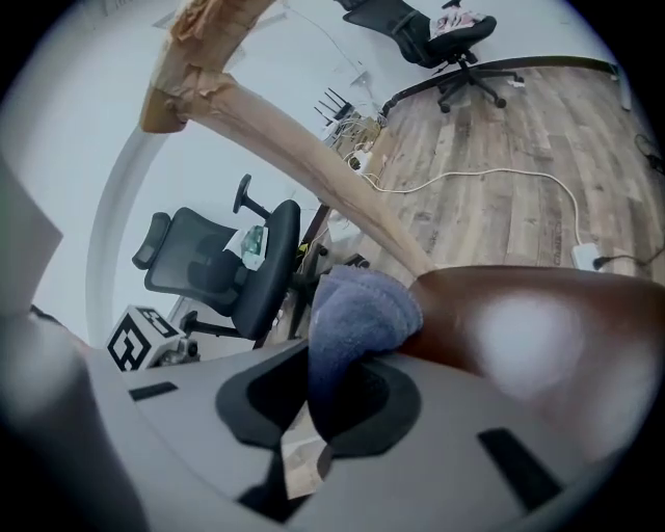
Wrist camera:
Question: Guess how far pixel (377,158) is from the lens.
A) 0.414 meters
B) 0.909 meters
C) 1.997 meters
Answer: B

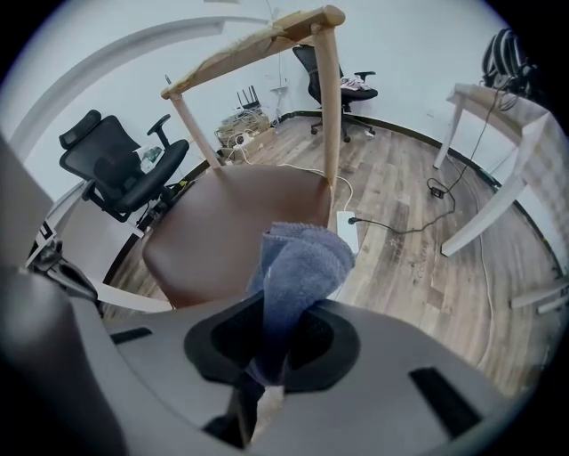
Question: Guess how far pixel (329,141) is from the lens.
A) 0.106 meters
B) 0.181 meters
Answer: B

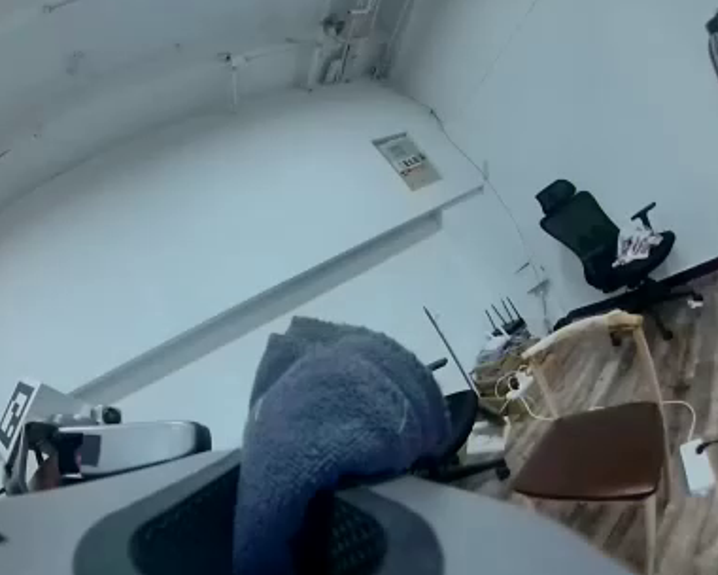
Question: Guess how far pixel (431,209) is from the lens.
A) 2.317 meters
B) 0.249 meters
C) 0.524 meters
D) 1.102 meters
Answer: A

